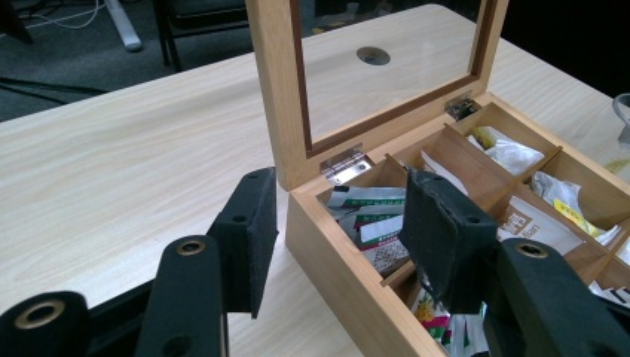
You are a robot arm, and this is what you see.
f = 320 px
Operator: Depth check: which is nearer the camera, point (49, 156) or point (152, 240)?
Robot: point (152, 240)
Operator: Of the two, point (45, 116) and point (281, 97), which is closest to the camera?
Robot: point (281, 97)
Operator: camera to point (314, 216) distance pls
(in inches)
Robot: 7.9 in
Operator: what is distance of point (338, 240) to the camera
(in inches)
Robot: 7.5 in
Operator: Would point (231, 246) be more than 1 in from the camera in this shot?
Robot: yes
